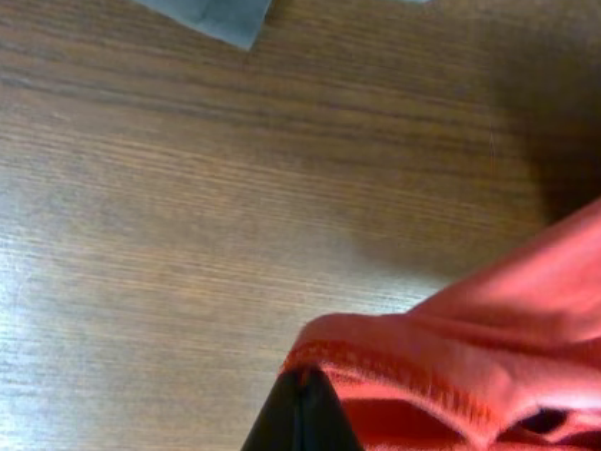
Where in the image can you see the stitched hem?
(422, 388)

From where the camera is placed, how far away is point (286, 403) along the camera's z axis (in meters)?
0.077

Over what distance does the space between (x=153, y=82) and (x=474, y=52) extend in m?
0.121

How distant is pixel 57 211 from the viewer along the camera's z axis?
0.188 meters

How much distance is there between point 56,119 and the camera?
0.174m

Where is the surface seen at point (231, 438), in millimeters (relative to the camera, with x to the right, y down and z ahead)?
(-37, 114, 247)

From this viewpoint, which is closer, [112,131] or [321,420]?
[321,420]

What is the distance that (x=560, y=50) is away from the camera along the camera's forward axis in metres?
0.180

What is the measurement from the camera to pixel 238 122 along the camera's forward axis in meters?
0.180

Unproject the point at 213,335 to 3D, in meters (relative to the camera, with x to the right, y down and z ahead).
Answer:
(-0.041, 0.052, 0.219)

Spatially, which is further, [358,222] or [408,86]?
[358,222]

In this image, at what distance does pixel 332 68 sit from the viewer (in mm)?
175

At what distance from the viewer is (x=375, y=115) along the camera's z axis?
0.183m

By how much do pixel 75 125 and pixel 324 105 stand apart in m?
0.094

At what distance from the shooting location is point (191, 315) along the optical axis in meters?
0.213

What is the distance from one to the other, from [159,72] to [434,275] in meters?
0.146

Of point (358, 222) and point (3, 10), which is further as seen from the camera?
point (358, 222)

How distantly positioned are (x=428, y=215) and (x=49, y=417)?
0.209 metres
